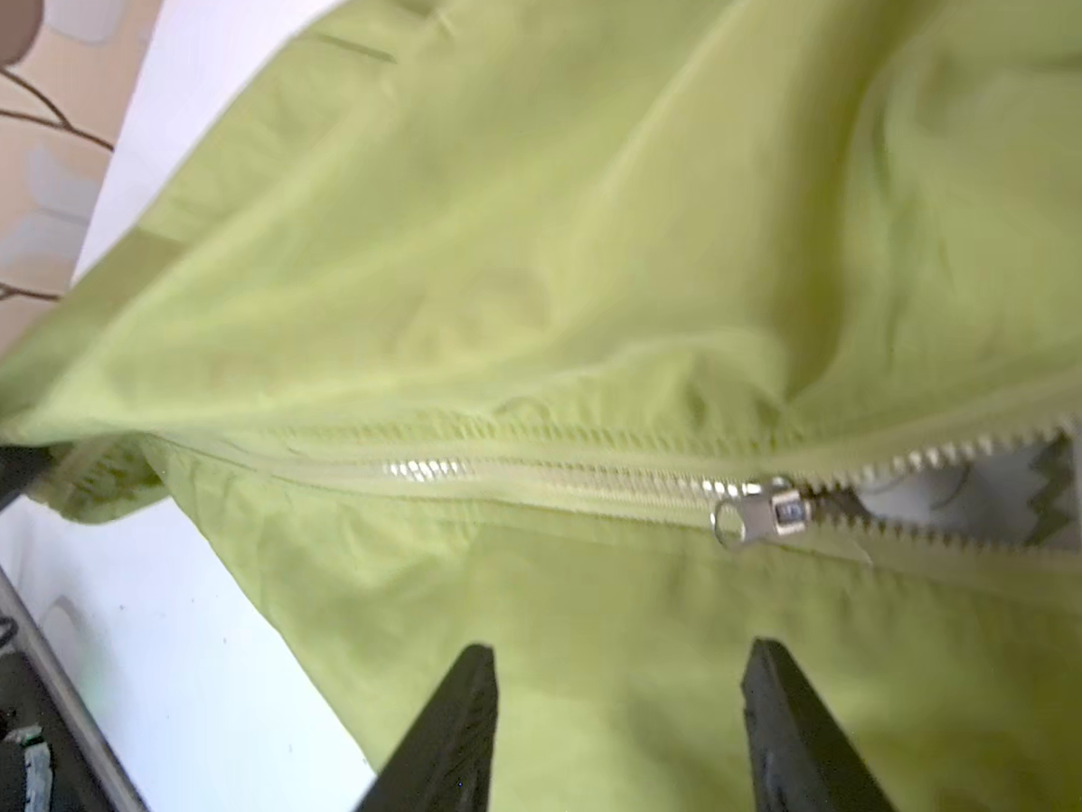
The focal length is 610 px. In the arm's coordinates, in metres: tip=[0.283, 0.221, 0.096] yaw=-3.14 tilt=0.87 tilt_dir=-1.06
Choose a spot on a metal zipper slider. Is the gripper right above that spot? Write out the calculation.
Metal zipper slider: at (771, 510)
Going straight down, the gripper lands at: (736, 622)
Offset right in the picture ≈ 0.010 m
Offset up in the picture ≈ 0.024 m
Picture right, in the arm's axes = (cos(yaw), sin(yaw)) = (cos(-3.14), sin(-3.14)) = (-1.000, -0.002)
Picture up, in the arm's axes = (-sin(yaw), cos(yaw)) = (0.002, -1.000)
Move = offset right * picture right + offset up * picture up = 0.010 * (-1.000, -0.002) + 0.024 * (0.002, -1.000) = (-0.010, -0.024) m
New position = tip + move = (0.283, 0.221) + (-0.010, -0.024) = (0.273, 0.197) m
Length of the move = sqrt((-0.010)^2 + (-0.024)^2) = 0.026 m
Lined up (within 0.02 m)? 0.026 >= 0.02, so no
